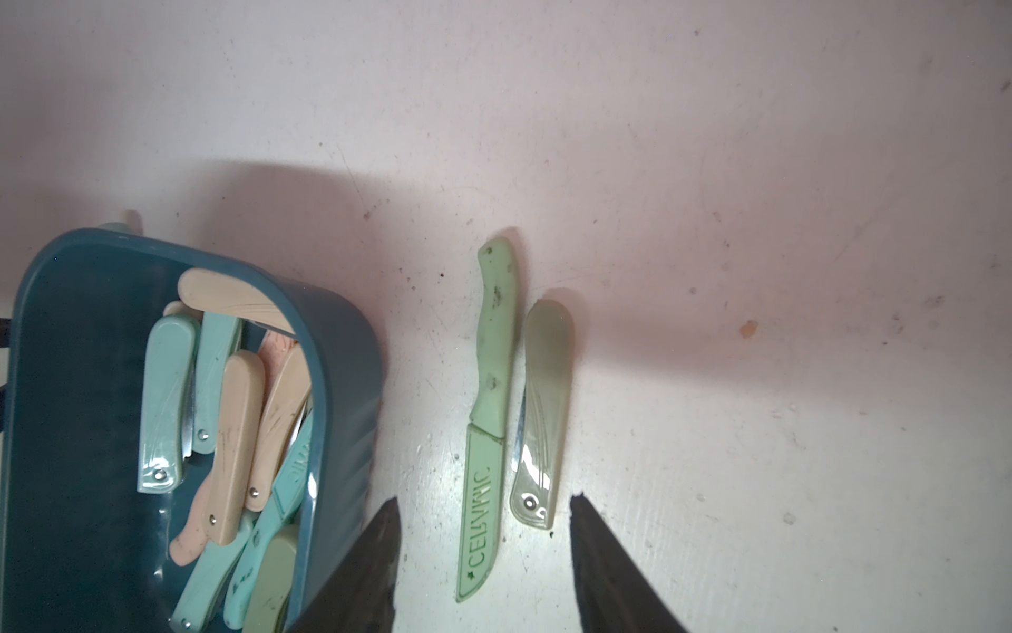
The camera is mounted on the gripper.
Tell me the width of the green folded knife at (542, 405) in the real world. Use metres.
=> 0.021 m
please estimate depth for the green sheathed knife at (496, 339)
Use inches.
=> 6.6 in
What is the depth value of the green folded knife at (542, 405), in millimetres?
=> 164 mm
